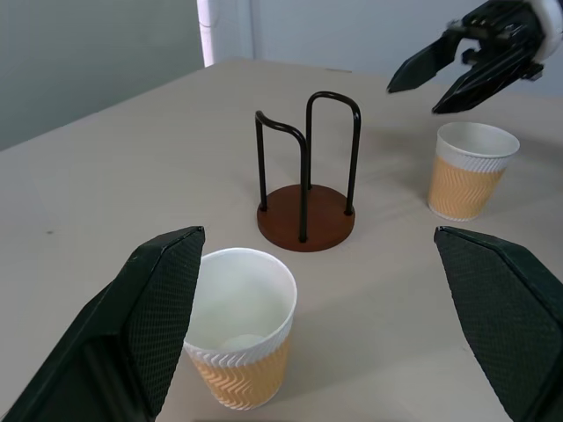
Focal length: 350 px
Q: pixel column 189, row 268 or pixel column 332, row 377 nearer to camera
[a] pixel column 332, row 377 [b] pixel column 189, row 268
A: b
Q: Of pixel column 223, row 334 and pixel column 465, row 291, which is a longer way from the camera?
[a] pixel column 223, row 334 [b] pixel column 465, row 291
A: a
Q: how far away is pixel column 224, row 268 from the camera in this shot
[a] 22.4 cm [b] 13.7 cm [c] 8.4 cm [d] 36.5 cm
A: a
Q: Give the depth of pixel column 178, row 302 relative to the camera.
[a] 8.3 cm [b] 1.2 cm [c] 4.4 cm [d] 2.3 cm
A: a
